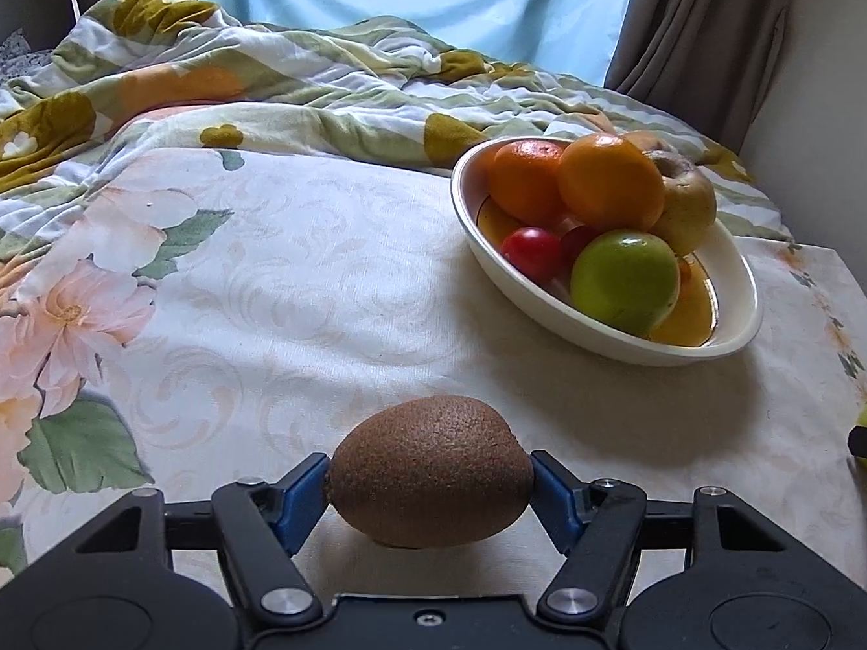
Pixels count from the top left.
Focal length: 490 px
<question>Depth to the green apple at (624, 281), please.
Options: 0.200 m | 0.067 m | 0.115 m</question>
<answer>0.200 m</answer>
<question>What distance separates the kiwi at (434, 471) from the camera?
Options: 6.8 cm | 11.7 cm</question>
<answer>11.7 cm</answer>
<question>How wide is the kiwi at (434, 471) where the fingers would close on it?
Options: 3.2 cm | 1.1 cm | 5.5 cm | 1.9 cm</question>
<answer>5.5 cm</answer>
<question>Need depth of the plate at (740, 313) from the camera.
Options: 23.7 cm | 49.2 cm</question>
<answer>23.7 cm</answer>
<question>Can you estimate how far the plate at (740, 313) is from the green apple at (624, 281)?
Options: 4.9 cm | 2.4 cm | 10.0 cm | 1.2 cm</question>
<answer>10.0 cm</answer>
